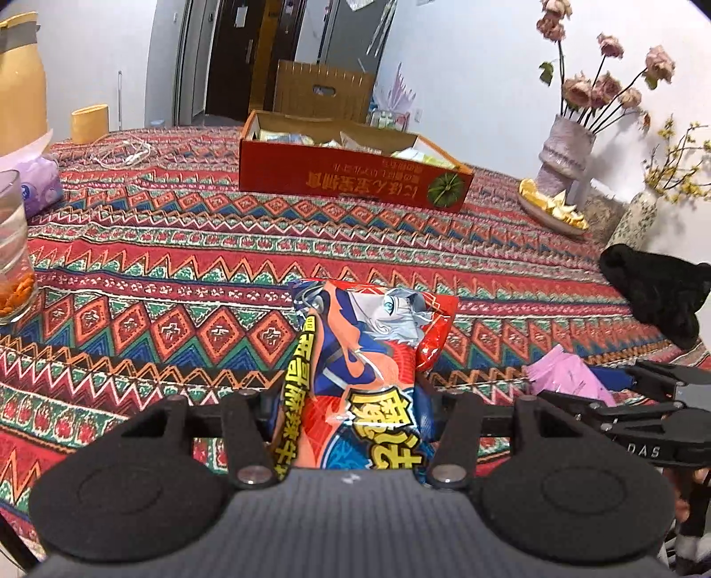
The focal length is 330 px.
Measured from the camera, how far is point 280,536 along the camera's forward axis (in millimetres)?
42

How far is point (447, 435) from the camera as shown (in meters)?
0.07

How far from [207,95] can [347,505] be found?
16.709ft

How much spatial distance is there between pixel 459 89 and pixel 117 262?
1.72 m

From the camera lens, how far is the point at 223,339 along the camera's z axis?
0.22m

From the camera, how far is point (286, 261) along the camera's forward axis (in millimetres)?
302

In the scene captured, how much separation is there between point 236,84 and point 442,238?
472.0cm

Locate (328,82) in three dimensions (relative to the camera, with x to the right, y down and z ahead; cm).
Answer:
(-10.0, -85.1, 113.0)

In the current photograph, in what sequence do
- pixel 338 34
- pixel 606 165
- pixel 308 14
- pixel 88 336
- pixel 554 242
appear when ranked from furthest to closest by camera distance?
pixel 308 14, pixel 338 34, pixel 606 165, pixel 554 242, pixel 88 336

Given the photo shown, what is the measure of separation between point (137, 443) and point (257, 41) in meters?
4.97

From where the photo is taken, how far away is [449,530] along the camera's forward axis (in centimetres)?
4.3

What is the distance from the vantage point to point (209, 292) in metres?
0.25

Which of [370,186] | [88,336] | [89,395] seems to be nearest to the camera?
[89,395]

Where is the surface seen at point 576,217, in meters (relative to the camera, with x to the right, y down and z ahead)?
(0.444, -0.157, 0.542)

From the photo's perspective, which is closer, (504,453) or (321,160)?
(504,453)

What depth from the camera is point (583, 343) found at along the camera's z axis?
0.30 meters

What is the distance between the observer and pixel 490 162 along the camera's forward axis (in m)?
1.22

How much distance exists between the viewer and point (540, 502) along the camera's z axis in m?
0.04

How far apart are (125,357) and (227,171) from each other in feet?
1.14

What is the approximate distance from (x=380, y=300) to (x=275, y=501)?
0.393 feet

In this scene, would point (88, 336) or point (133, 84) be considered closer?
point (88, 336)

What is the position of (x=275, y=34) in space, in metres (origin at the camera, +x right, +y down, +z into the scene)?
(-1.063, -3.576, 3.399)

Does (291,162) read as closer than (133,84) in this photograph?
Yes
